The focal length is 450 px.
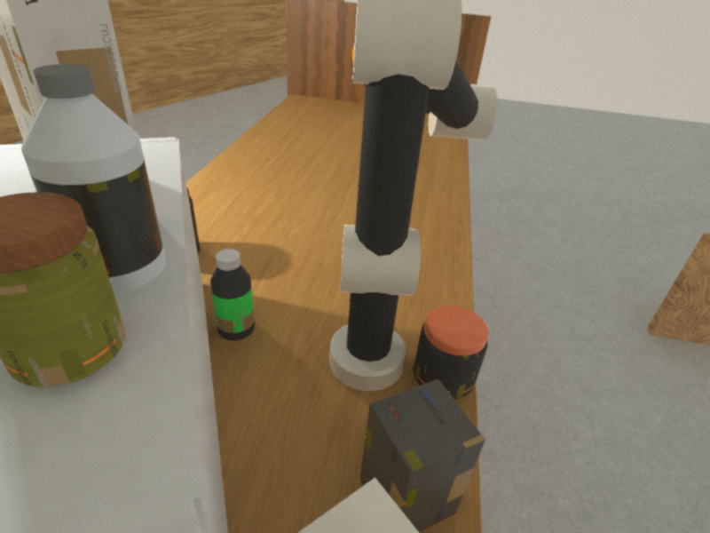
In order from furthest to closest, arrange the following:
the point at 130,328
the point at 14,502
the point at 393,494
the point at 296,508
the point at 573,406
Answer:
the point at 573,406, the point at 296,508, the point at 393,494, the point at 130,328, the point at 14,502

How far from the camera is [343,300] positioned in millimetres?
722

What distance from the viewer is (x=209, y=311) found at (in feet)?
2.236

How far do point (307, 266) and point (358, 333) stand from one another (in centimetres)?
26.8

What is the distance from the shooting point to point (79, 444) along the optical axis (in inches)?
9.37

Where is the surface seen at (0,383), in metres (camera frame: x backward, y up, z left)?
(-0.266, -0.068, 0.208)

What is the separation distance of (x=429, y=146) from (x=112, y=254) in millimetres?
1113

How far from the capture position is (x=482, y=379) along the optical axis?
4.948 feet

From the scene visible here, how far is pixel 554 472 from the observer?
1255mm

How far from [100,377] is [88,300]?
0.180ft

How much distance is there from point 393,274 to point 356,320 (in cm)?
9.1

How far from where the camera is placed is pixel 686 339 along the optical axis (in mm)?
1722

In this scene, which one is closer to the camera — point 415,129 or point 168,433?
point 168,433

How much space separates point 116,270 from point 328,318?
1.281 feet

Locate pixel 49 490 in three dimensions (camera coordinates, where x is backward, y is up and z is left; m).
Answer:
(-0.218, -0.108, 0.147)

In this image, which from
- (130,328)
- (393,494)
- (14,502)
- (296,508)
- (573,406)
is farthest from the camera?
(573,406)

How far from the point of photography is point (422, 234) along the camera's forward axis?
2.970 feet

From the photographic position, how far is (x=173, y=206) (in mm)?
447

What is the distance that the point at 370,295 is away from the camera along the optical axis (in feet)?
1.683

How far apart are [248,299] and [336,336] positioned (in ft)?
0.424

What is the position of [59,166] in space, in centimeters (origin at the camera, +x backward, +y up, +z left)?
(-27.6, 6.1, 18.0)

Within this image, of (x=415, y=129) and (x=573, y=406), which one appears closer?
(x=415, y=129)
